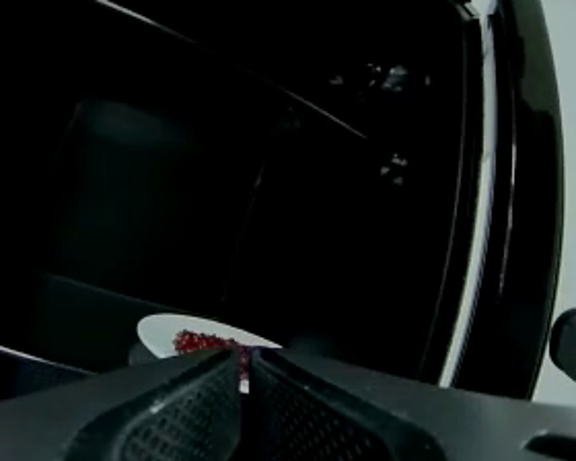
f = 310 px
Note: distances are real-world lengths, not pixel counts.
A straight line from the spot at (396, 79) to the spot at (492, 46) would be 9.1cm long.
distance from the spot at (396, 175) to the spot at (465, 25) is roughly 15.5cm
The distance from the camera to the spot at (151, 307) comes out to 39.9cm.
The spot at (396, 175) lies at roughly 26.6cm from the camera.
